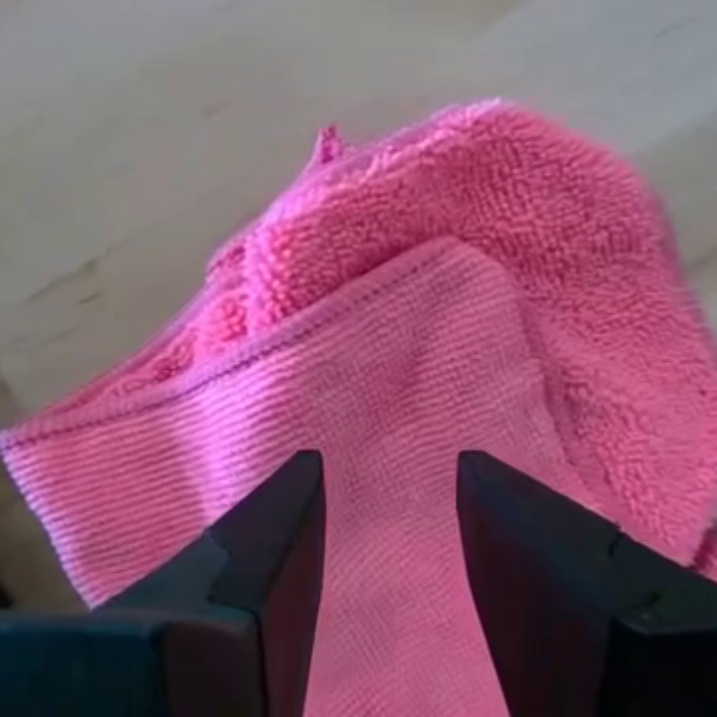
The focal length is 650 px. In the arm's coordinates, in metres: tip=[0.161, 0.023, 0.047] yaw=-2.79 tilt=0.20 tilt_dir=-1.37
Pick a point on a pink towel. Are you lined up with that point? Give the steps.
Pink towel: pixel (445, 309)
Where the gripper would land: (376, 427)
Gap right in the image: about 0.015 m
Gap up in the image: about 0.026 m
Image right, in the arm's axes = (cos(yaw), sin(yaw)) = (cos(-2.79), sin(-2.79)) = (-0.939, -0.344)
Image up, in the arm's axes = (-sin(yaw), cos(yaw)) = (0.344, -0.939)
Move = gap right * image right + gap up * image up = 0.015 * (-0.939, -0.344) + 0.026 * (0.344, -0.939) = (-0.005, -0.030) m
Goal = tip + move = (0.161, 0.023) + (-0.005, -0.030) = (0.156, -0.007) m
Distance to move = sqrt((-0.005)^2 + (-0.030)^2) = 0.030 m
Lined up (within 0.02 m)? 0.030 >= 0.02, so no
